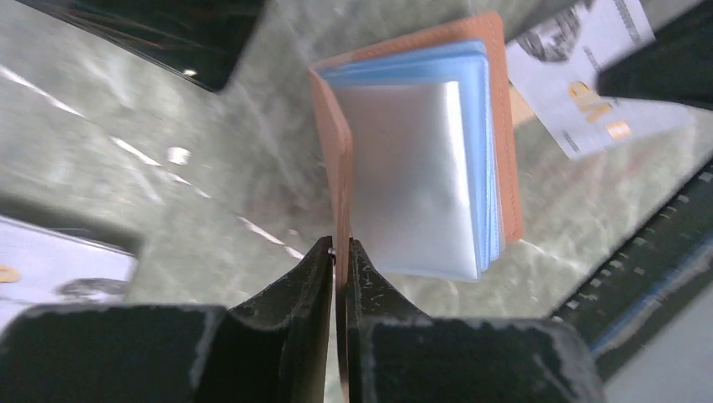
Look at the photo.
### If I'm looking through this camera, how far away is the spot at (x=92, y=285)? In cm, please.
14.8

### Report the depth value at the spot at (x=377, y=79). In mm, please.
146

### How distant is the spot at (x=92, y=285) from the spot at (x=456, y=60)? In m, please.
0.171

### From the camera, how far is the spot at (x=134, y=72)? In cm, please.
13.3

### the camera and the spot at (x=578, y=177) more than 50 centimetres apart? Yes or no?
no

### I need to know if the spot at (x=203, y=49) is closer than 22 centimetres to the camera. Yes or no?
yes

